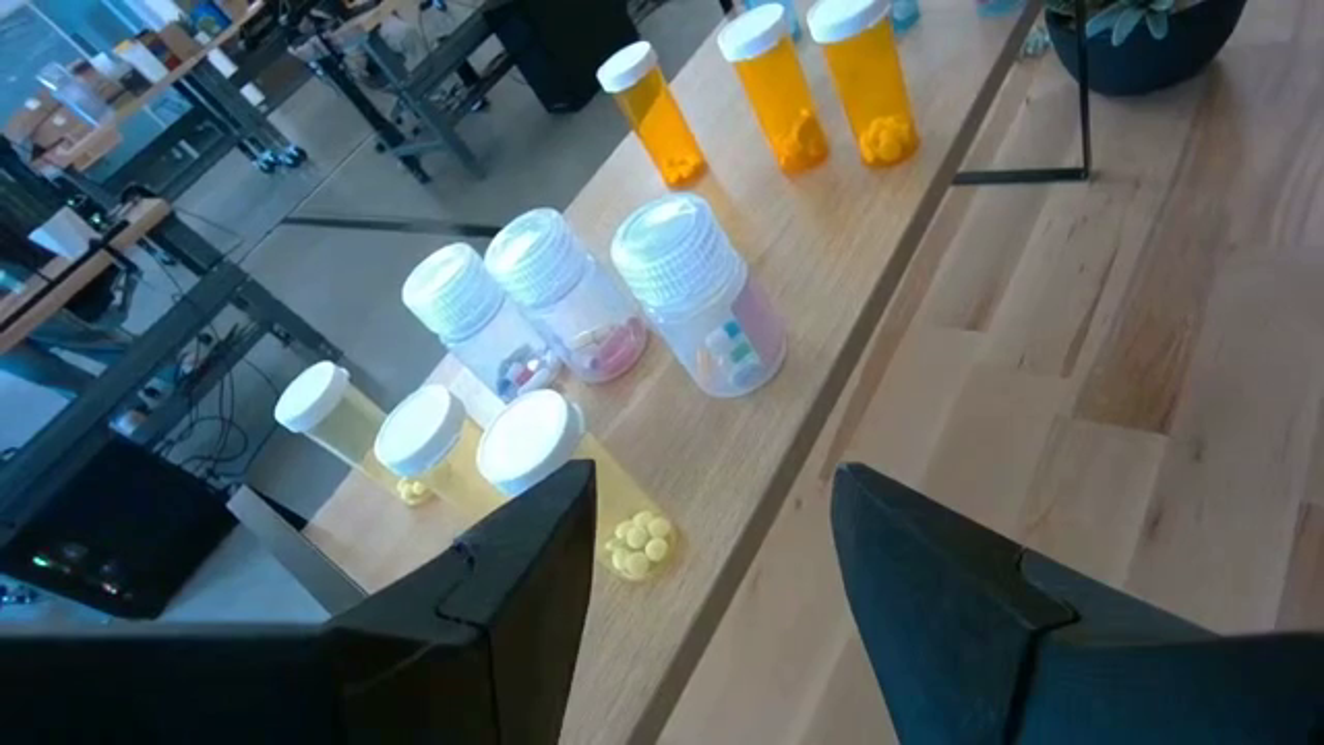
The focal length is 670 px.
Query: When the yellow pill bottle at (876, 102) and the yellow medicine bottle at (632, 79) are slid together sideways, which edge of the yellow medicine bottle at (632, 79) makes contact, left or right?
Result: right
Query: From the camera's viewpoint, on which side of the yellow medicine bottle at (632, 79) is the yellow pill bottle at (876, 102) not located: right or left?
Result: left
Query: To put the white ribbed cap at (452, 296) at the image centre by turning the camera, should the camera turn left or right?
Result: left
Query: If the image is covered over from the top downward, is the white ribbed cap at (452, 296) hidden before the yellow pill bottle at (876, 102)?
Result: no
